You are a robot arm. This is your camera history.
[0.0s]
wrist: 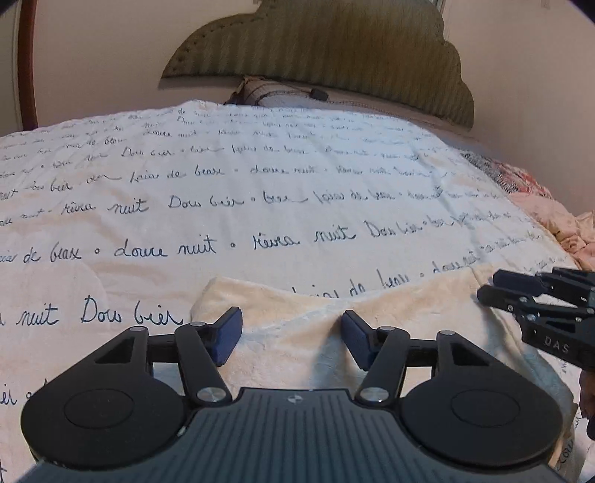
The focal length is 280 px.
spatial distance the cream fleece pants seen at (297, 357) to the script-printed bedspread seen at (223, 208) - 17.1 centimeters
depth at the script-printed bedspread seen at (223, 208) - 26.1 centimeters
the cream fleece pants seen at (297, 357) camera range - 13.9 centimeters
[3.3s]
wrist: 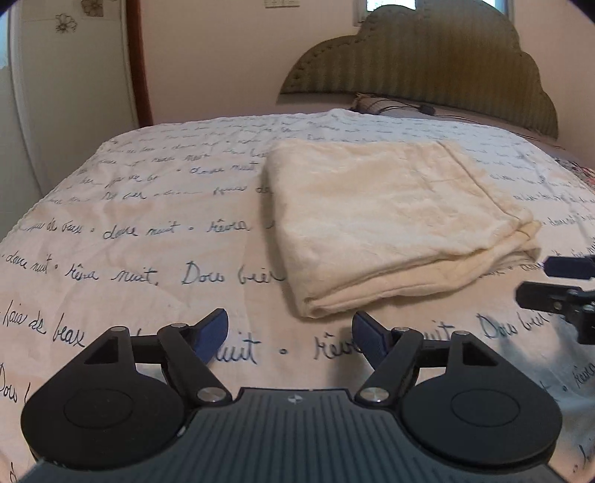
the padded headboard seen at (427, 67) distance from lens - 112.2 centimeters
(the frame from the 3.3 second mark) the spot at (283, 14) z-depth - 99.4 centimeters
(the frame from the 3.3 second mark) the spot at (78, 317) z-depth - 15.9 centimeters
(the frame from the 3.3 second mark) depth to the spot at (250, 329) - 17.6 centimeters
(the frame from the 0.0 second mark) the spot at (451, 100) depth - 141.5 centimeters
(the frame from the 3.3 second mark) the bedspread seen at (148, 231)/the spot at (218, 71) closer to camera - the bedspread seen at (148, 231)
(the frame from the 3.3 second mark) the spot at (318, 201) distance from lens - 23.4 centimeters
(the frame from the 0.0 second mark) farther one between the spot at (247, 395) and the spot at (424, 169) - the spot at (424, 169)
